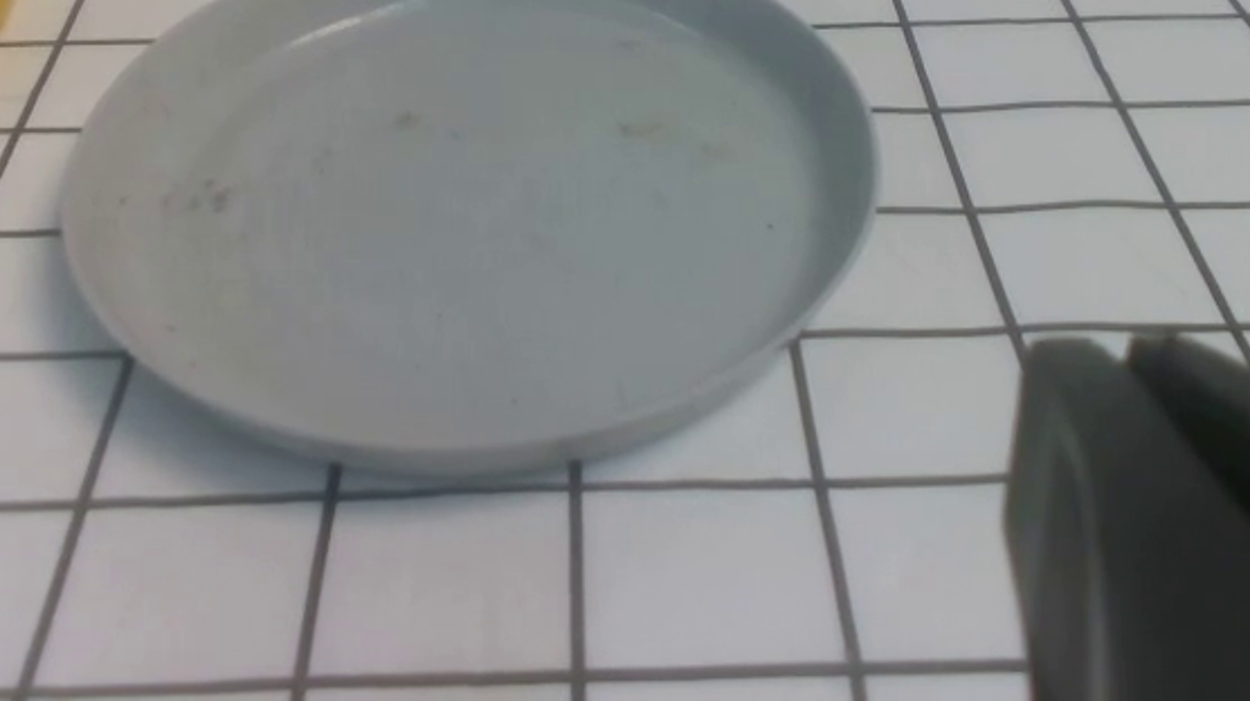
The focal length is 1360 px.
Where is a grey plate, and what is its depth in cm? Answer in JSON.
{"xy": [466, 183], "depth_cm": 34.5}
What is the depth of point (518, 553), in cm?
26.6
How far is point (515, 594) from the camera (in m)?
0.260
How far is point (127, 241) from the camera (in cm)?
32.3
